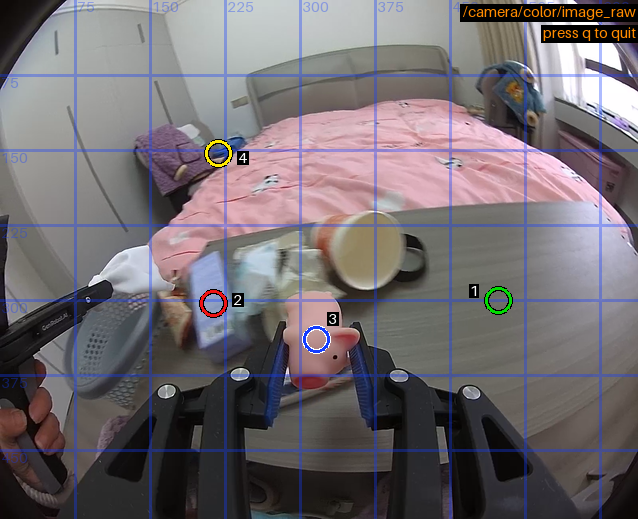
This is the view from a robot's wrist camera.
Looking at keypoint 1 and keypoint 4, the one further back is keypoint 4.
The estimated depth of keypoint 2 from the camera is 24.0 centimetres.
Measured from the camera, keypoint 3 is 10.2 centimetres away.
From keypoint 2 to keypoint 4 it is 185.3 centimetres.
